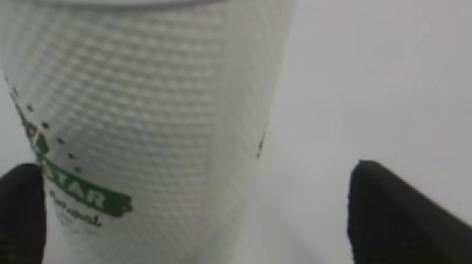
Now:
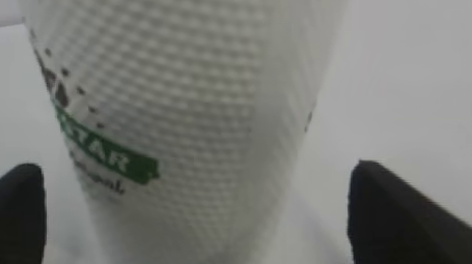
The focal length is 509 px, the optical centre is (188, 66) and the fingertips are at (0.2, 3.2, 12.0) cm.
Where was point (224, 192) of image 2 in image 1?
[190, 218]
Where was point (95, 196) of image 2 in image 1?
[75, 230]
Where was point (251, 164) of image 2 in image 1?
[213, 192]
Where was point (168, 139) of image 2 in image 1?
[138, 176]
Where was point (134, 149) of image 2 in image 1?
[109, 188]
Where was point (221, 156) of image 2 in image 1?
[185, 188]
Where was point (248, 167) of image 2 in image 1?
[210, 195]
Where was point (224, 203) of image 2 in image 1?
[190, 227]
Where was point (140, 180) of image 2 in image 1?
[116, 214]
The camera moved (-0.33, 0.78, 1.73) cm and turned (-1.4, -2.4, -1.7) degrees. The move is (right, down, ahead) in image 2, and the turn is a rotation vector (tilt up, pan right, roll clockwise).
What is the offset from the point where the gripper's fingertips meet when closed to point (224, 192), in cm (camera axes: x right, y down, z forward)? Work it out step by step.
Same point in image 1: (190, 218)
Lens distortion: small
Corrected for the turn = (190, 218) rotated by (1.4, 2.4, 1.7) degrees = (207, 205)
Parallax in x = 207 - 224 = -17 px
Pixels from centre = 207 - 188 = 19 px
Depth = (focal length * move right - pixels from centre * move ahead) / parallax = (509 * (-0.33) - 19 * 1.73) / (-17) = (-167.97 - 32.87) / (-17) = -200.84 / (-17) = 11.8 cm
Right of the camera = (x - centre x) * depth / focal length = (224 - 188) * 11.8 / 509 = 0.8 cm
Down from the camera = (y - centre y) * depth / focal length = (192 - 66) * 11.8 / 509 = 2.9 cm
From the fingertips = (right, down, depth) - fingertips = (0.8, 2.9, 11.8) - (0.2, 3.2, 12.0) = (0.6, -0.3, -0.2) cm
Would closing now pinch that exact spot? yes
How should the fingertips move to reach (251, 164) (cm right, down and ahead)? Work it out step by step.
Same point in image 1: (213, 192)
Lens distortion: small, but the parallax is too slight for a reliable depth
Estimated depth ~ 11.7 cm
Right of the camera = (x - centre x) * depth / focal length = (251 - 188) * 11.7 / 509 = 1.4 cm
Down from the camera = (y - centre y) * depth / focal length = (164 - 66) * 11.7 / 509 = 2.3 cm
From the fingertips = (right, down, depth) - fingertips = (1.4, 2.3, 11.7) - (0.2, 3.2, 12.0) = (1.2, -0.9, -0.3) cm
Would closing now pinch that exact spot? yes
